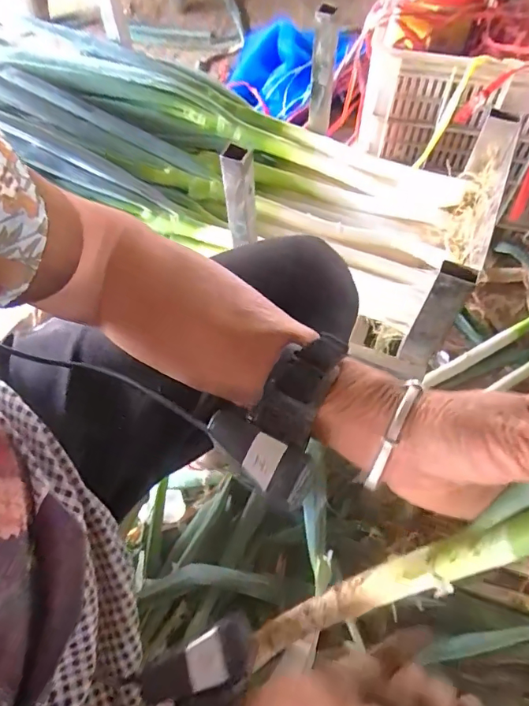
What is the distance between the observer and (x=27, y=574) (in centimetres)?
30.0

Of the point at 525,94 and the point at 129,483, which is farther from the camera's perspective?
the point at 525,94

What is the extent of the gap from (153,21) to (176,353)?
1.359 metres

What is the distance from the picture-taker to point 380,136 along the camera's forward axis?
0.876 metres

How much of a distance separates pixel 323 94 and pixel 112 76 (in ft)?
0.977

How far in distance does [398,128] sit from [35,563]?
2.771 feet

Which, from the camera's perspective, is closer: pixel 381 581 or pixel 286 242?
pixel 381 581

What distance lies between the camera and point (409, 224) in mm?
687

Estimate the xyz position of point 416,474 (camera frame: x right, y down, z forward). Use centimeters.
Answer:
(8.2, 6.6, 25.9)

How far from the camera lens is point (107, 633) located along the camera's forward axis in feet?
1.219

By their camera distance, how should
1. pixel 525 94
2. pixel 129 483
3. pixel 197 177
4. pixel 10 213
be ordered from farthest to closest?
pixel 525 94 > pixel 197 177 > pixel 129 483 > pixel 10 213

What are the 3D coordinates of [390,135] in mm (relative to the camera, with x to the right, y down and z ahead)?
(224, -387, 864)

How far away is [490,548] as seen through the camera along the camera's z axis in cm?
24.8

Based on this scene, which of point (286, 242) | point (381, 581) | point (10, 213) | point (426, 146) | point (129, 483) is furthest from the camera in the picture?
point (426, 146)

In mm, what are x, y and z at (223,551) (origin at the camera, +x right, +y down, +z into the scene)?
(-55, 264, 625)

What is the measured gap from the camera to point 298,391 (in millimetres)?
276

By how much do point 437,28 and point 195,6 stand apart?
76.4 centimetres

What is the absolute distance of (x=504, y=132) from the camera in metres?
0.616

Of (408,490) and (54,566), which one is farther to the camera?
(54,566)

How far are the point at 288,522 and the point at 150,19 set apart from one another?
1373mm

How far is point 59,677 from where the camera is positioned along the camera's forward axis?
337 millimetres

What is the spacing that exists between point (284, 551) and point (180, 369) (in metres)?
0.397

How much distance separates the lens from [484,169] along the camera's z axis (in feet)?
2.187
